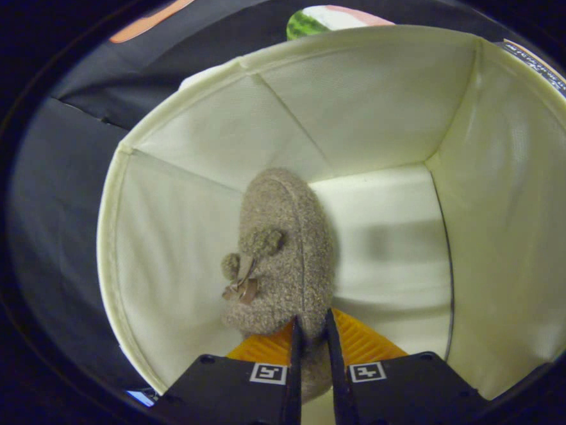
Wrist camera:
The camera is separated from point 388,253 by 16.1 cm.
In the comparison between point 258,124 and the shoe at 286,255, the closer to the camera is point 258,124.
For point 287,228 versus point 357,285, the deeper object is point 357,285.
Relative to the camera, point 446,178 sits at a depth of 12.5 cm.
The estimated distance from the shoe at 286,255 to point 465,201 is 13.2 cm.
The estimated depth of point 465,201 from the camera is 10.0 cm.
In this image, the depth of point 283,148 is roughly 13.7 cm.
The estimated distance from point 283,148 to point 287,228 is 6.3 cm.
